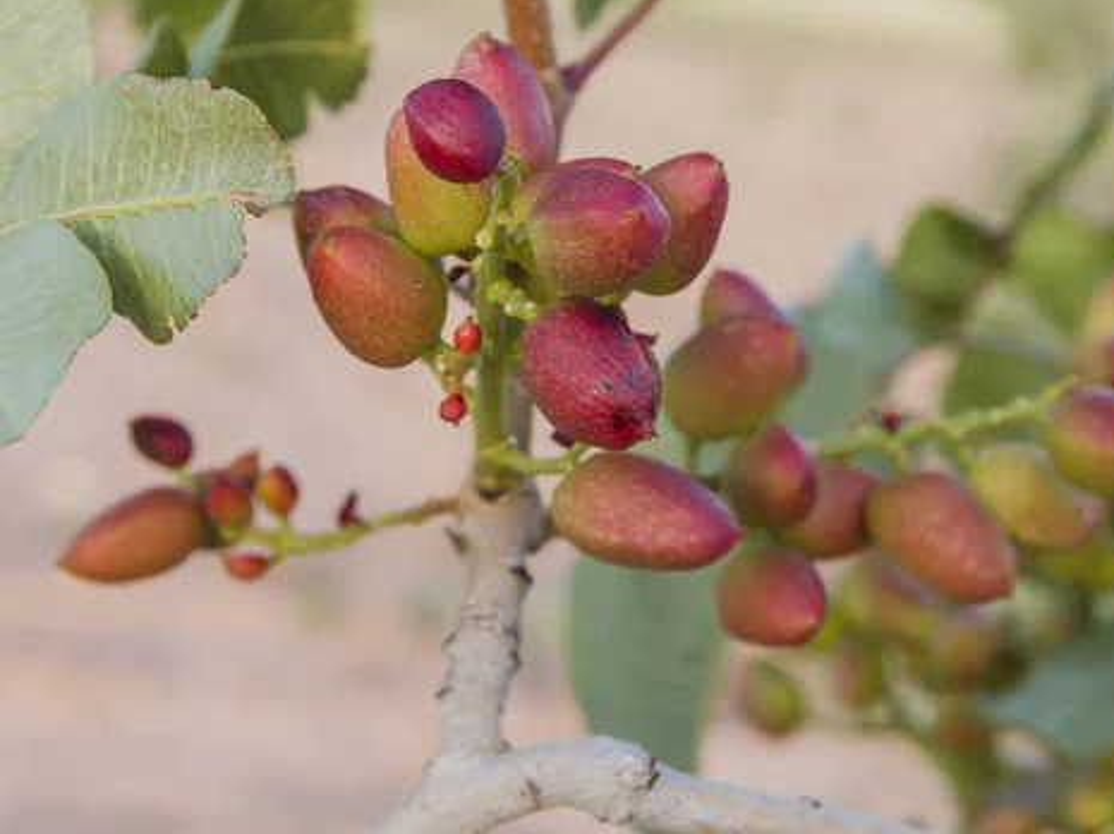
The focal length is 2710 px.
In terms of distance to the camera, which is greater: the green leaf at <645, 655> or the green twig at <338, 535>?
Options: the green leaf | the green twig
the green leaf
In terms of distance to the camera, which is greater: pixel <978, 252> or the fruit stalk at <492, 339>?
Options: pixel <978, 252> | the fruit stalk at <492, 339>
pixel <978, 252>
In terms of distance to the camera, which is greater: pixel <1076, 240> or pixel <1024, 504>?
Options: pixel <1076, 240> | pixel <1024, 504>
pixel <1076, 240>
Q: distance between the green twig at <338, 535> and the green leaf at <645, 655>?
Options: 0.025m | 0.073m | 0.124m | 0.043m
0.124m
